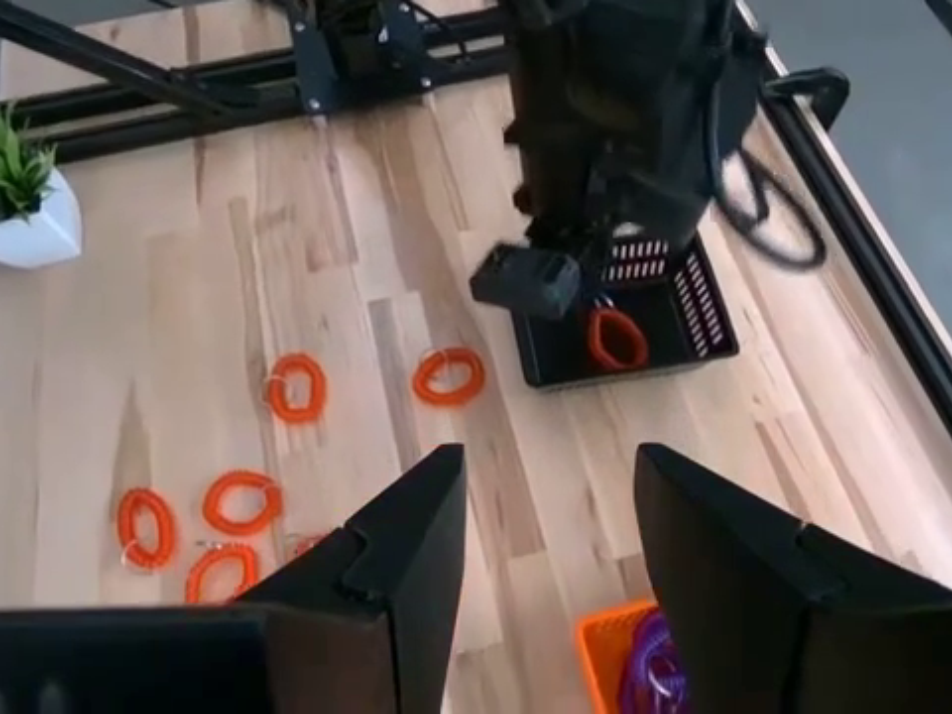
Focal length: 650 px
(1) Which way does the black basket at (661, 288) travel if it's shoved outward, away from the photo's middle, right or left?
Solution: right
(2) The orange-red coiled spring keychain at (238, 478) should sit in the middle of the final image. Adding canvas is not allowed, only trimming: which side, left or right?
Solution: right
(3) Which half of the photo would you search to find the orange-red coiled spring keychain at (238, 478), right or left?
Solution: left
